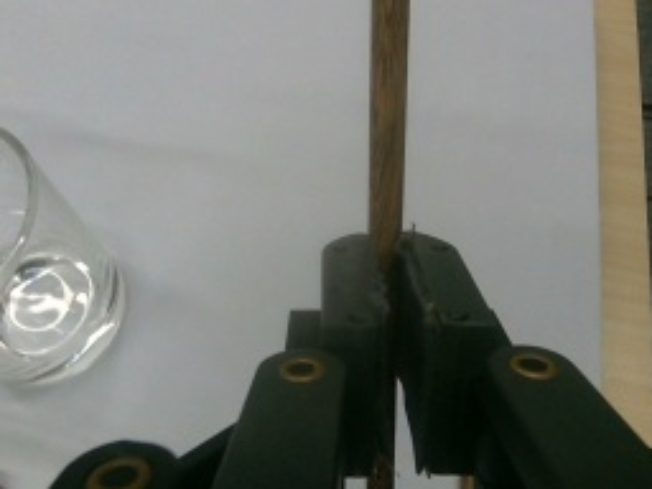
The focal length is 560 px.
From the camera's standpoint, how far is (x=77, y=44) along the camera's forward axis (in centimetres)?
30.2

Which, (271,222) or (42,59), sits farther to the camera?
(42,59)

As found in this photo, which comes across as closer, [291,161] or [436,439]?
[436,439]

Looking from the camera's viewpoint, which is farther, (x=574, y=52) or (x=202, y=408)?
(x=574, y=52)

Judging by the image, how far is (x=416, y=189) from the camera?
25.4cm

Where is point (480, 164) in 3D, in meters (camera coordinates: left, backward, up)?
(-0.072, -0.258, 0.038)

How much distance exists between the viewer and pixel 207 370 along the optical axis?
0.222m

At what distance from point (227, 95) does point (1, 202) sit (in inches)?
4.62

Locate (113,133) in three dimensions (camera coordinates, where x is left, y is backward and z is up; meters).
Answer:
(0.105, -0.275, 0.055)

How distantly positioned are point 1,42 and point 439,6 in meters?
0.242

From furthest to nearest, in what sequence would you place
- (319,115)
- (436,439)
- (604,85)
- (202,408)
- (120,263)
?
(604,85)
(319,115)
(120,263)
(202,408)
(436,439)

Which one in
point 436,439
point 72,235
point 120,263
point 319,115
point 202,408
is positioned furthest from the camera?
point 319,115

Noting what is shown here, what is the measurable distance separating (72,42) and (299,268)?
0.613ft

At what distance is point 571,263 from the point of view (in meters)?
0.235

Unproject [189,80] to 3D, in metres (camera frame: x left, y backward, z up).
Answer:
(0.070, -0.287, 0.085)

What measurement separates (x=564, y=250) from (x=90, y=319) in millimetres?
195

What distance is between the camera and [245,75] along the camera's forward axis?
0.941ft

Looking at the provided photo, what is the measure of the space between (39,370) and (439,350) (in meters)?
0.181

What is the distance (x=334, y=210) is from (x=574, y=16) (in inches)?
6.88

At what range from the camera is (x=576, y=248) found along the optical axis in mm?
238

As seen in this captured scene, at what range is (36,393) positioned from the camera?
0.727 ft

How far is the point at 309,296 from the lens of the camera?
9.19 inches

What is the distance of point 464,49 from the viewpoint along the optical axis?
0.947 ft
